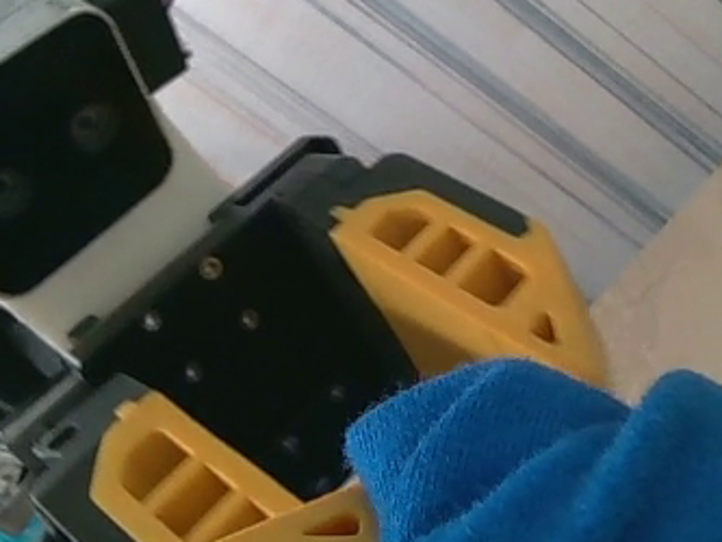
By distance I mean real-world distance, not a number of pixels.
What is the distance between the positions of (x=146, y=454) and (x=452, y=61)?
2.058 ft

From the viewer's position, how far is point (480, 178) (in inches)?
30.47

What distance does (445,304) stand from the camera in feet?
0.502

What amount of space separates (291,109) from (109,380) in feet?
1.995

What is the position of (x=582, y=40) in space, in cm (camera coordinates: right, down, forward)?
(19.0, -19.8, 71.2)

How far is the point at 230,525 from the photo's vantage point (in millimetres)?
138

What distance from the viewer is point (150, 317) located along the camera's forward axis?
0.565 feet

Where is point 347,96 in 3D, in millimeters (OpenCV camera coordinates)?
(-11, -154, 747)

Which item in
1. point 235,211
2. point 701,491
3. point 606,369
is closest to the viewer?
point 701,491

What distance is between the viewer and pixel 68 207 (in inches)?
6.36

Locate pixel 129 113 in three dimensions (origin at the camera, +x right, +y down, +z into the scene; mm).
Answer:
(-43, -29, 159)

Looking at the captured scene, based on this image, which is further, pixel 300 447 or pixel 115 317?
pixel 300 447

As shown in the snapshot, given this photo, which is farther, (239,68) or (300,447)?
(239,68)

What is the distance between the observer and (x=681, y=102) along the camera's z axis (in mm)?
730

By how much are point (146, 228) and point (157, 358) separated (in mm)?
28

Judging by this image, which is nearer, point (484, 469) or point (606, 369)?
point (484, 469)

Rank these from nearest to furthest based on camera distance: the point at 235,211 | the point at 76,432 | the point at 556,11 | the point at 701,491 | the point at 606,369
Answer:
the point at 701,491 < the point at 606,369 < the point at 76,432 < the point at 235,211 < the point at 556,11

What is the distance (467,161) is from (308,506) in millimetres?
700

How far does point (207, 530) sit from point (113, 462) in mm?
21

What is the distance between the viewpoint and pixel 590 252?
80.1 centimetres

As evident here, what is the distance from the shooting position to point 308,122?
2.491 ft

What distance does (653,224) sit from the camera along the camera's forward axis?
782 millimetres

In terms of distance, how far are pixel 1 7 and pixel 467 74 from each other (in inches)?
24.40
